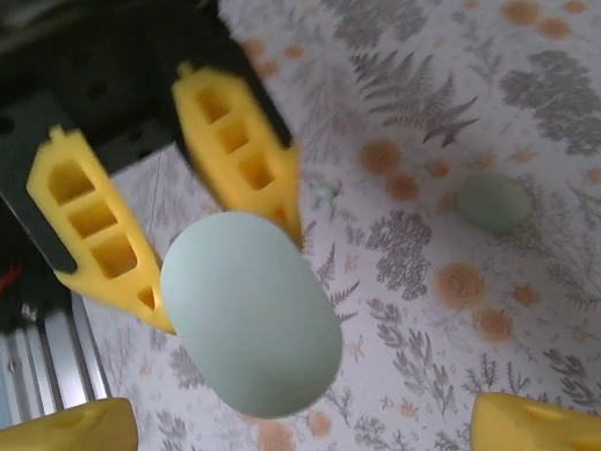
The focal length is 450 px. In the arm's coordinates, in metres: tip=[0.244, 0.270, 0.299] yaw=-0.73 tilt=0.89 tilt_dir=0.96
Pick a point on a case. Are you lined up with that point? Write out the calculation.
Case: pixel (251, 314)
Where the gripper would land if lowered straight down: (353, 445)
Offset right in the image ≈ -0.015 m
Offset up in the image ≈ 0.027 m
Image right, in the arm's axes = (cos(yaw), sin(yaw)) = (cos(-0.73), sin(-0.73)) = (0.745, -0.667)
Image up, in the arm's axes = (-sin(yaw), cos(yaw)) = (0.667, 0.745)
Move = offset right × image right + offset up × image up = -0.015 × (0.745, -0.667) + 0.027 × (0.667, 0.745) = (0.007, 0.030) m
Goal = tip + move = (0.244, 0.270) + (0.007, 0.030) = (0.251, 0.300) m
Length of the move = √(0.007² + 0.030²) = 0.031 m
Lined up (within 0.02 m)? 0.031 ≥ 0.02, so no
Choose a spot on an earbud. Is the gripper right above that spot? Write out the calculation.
Earbud: pixel (494, 198)
Where the gripper would land if lowered straight down: (353, 445)
Offset right in the image ≈ 0.138 m
Offset up in the image ≈ 0.197 m
Image right, in the arm's axes = (cos(yaw), sin(yaw)) = (cos(-0.73), sin(-0.73)) = (0.745, -0.667)
Image up, in the arm's axes = (-sin(yaw), cos(yaw)) = (0.667, 0.745)
Move = offset right × image right + offset up × image up = 0.138 × (0.745, -0.667) + 0.197 × (0.667, 0.745) = (0.234, 0.055) m
Goal = tip + move = (0.244, 0.270) + (0.234, 0.055) = (0.478, 0.325) m
Length of the move = √(0.234² + 0.055²) = 0.240 m
Lined up (within 0.02 m)? 0.240 ≥ 0.02, so no
